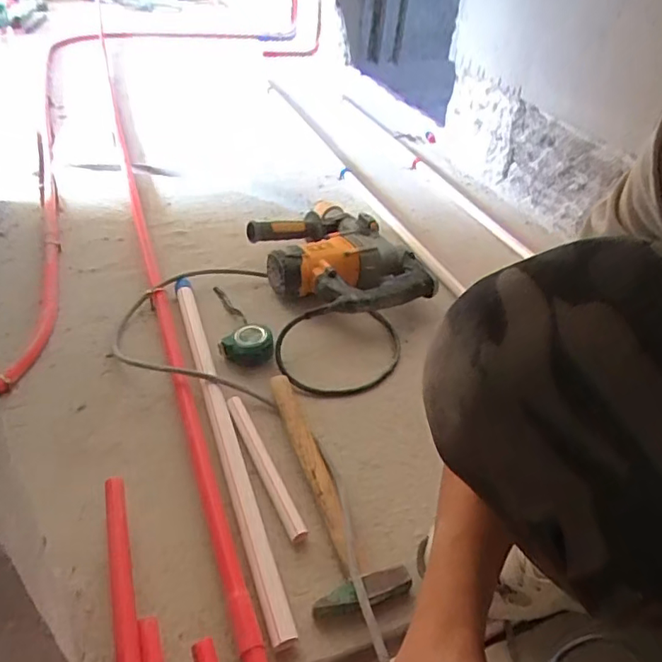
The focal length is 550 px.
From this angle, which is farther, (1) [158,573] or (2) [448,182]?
(2) [448,182]

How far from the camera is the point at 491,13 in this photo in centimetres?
123.8

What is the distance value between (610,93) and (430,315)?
549 millimetres

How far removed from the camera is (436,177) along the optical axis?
54.02 inches

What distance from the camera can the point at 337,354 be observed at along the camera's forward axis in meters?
0.844

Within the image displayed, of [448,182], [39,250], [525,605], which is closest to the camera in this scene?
[525,605]

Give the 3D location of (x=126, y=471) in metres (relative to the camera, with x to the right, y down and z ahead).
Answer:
(-0.238, 0.164, 0.644)

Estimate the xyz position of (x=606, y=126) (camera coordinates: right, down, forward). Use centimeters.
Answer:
(53.0, -39.4, 106.2)

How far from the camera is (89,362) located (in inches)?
31.08

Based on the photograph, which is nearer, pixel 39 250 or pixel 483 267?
pixel 39 250

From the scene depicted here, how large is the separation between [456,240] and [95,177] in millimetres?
906

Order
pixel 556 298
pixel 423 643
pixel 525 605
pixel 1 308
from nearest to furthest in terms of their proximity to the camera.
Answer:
pixel 556 298 < pixel 423 643 < pixel 525 605 < pixel 1 308

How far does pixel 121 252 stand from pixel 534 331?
3.084 feet

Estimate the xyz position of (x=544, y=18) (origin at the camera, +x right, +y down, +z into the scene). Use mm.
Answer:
(445, -649, 1146)

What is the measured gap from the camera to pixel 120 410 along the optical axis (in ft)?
2.358

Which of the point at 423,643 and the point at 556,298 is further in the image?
the point at 423,643

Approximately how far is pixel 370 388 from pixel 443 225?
59.2 cm

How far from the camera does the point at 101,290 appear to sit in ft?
3.036

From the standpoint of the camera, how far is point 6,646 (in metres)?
0.381

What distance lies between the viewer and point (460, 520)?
37.6 centimetres

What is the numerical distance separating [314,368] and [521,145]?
823mm

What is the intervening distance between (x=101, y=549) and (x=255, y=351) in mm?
311

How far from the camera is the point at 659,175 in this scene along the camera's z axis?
11.40 inches
